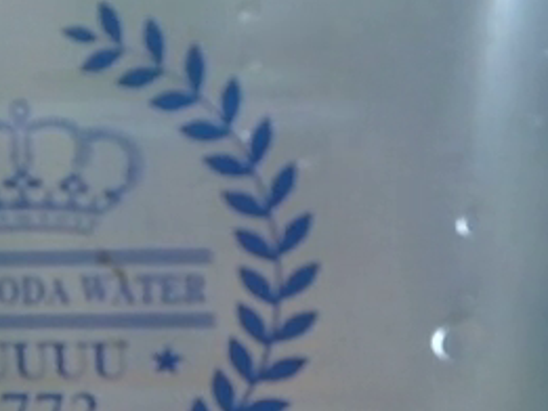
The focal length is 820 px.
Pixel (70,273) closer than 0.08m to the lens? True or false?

true

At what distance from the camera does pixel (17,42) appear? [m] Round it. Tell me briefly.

The depth of pixel (17,42) is 0.05m.

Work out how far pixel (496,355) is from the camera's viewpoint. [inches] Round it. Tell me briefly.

Pixel (496,355) appears at a camera distance of 2in.

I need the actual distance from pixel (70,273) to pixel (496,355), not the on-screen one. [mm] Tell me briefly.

The 3D distance between pixel (70,273) and pixel (496,355) comes to 28mm.

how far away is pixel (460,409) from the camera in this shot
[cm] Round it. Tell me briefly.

The camera is separated from pixel (460,409) by 5cm.

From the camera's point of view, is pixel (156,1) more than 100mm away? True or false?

false

